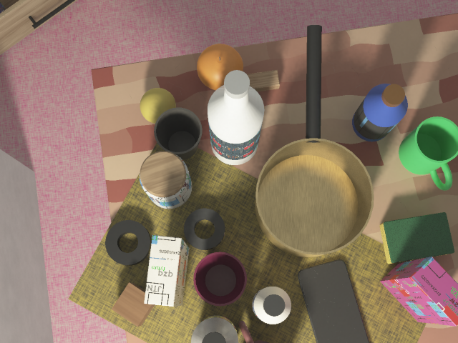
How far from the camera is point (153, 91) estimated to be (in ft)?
3.422

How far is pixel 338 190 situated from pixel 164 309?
32.8cm

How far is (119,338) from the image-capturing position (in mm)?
1712

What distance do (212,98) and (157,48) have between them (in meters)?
1.013

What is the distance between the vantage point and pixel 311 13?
1.878 metres

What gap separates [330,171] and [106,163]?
35.5 centimetres

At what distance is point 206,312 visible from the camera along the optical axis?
1.029 m

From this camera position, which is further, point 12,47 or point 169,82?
point 12,47

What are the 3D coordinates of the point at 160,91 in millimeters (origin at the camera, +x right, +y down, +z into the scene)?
(-106, -125, 1045)

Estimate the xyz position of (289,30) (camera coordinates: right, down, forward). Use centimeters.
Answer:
(16.8, -39.2, 186.9)

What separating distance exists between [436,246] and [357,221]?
0.122 m

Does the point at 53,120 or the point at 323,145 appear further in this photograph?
the point at 53,120

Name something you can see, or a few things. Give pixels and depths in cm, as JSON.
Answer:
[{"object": "block", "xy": [264, 81], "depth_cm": 107.7}]

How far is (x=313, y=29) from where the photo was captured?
984 mm

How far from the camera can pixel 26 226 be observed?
5.368ft

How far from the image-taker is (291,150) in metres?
1.022

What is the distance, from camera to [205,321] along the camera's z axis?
0.888 metres

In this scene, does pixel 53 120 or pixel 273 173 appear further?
pixel 53 120
